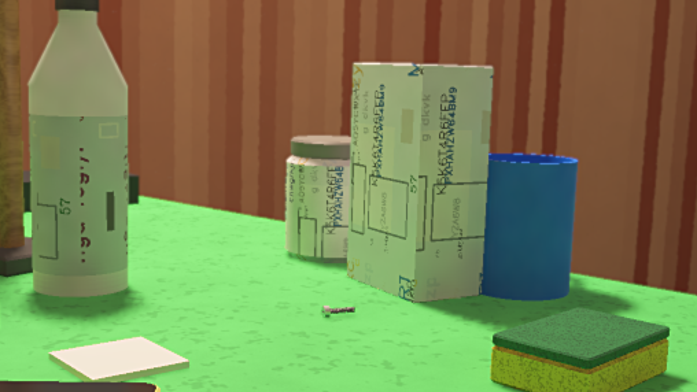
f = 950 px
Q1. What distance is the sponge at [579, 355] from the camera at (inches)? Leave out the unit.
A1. 18.4

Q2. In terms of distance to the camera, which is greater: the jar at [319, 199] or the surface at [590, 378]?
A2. jar at [319, 199]

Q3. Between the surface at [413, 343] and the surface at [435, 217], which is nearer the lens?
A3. surface at [413, 343]

